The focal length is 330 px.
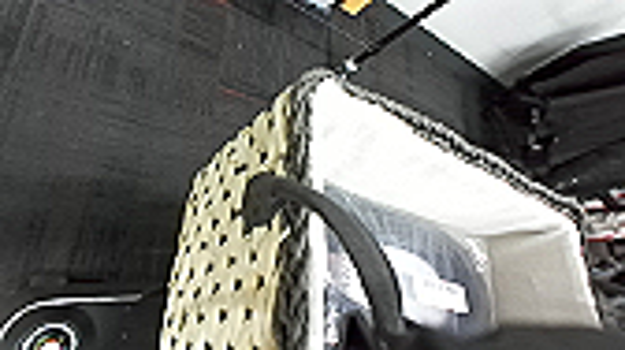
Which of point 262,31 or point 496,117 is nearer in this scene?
point 262,31

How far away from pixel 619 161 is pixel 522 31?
733mm

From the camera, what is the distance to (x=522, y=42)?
160.6 centimetres

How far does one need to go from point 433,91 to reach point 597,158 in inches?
28.09

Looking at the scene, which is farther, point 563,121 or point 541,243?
point 563,121

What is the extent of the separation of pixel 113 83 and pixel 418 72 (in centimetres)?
131.7

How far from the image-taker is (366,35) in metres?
1.37

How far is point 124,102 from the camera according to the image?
30.51 inches

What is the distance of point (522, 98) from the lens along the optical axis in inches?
77.29

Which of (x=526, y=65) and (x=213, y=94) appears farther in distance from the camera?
(x=526, y=65)

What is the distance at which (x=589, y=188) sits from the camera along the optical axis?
4.476 ft

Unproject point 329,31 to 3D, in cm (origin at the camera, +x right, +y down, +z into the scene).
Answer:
(8.1, -58.2, 126.9)

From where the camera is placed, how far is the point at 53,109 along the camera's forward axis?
688mm

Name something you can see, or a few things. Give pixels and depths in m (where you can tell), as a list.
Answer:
- basket [232, 243]
- floor [94, 113]: 0.733 m

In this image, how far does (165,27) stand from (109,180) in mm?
438

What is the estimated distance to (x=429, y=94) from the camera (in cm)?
161.3

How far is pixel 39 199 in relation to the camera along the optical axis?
0.64 metres

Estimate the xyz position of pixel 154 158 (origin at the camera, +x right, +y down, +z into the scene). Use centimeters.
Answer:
(-36.4, -6.2, 78.9)
